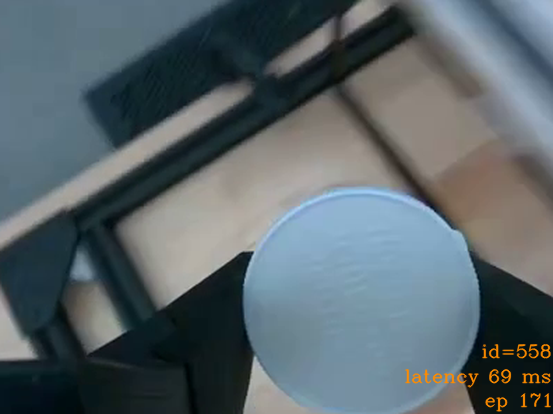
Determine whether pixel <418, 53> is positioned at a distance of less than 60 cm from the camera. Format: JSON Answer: {"result": true}
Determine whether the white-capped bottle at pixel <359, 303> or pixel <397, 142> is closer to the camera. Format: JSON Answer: {"result": "white-capped bottle at pixel <359, 303>"}
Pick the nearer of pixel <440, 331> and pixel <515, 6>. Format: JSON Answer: {"result": "pixel <440, 331>"}
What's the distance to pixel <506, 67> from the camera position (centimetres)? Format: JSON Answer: {"result_cm": 15.8}
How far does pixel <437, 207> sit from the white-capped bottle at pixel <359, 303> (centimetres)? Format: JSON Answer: {"result_cm": 23.1}
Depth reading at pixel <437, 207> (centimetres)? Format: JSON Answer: {"result_cm": 29.6}
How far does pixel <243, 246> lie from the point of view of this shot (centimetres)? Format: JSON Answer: {"result_cm": 30.6}
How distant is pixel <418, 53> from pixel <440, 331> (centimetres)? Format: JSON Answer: {"result_cm": 28.3}
